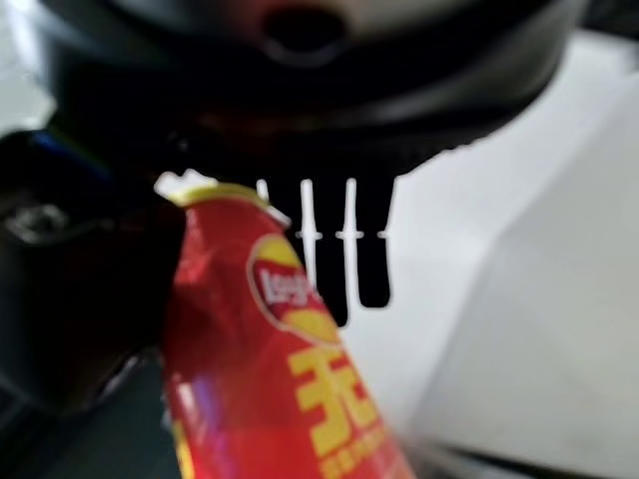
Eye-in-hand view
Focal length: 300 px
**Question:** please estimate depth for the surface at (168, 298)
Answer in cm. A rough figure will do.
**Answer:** 8 centimeters

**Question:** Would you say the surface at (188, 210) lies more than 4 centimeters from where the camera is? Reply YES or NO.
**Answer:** YES

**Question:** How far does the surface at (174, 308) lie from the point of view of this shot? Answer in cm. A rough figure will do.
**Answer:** 8 centimeters

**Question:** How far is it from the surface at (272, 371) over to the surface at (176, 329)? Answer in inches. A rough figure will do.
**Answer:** 1 inch

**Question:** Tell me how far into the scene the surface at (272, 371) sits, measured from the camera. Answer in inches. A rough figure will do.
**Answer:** 3 inches

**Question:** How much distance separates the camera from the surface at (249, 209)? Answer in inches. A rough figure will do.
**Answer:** 4 inches

